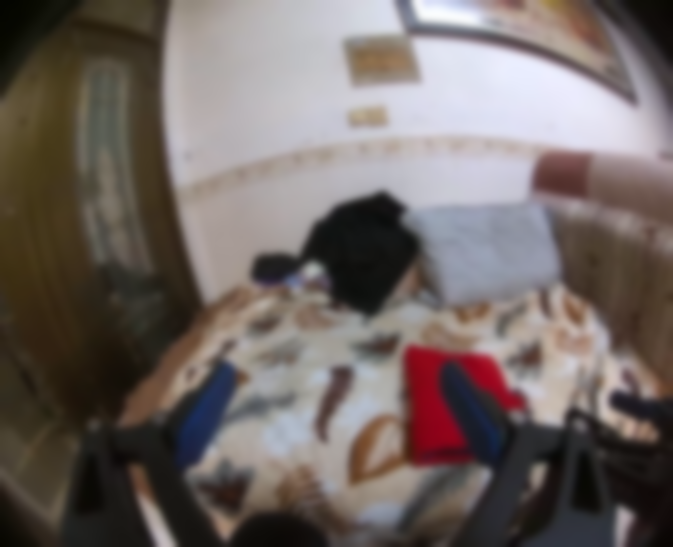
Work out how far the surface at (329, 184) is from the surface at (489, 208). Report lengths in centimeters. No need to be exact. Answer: 69 centimeters
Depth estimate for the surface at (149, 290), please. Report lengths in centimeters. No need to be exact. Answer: 97 centimeters
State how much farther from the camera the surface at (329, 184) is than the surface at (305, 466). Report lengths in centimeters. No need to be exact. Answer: 75 centimeters
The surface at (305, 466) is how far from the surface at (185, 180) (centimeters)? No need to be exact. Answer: 144 centimeters
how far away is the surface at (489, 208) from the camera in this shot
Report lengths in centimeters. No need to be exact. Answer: 77 centimeters
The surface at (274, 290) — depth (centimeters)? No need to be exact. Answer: 96 centimeters
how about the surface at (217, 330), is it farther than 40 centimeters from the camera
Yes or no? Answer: yes
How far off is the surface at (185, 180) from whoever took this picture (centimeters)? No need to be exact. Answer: 116 centimeters
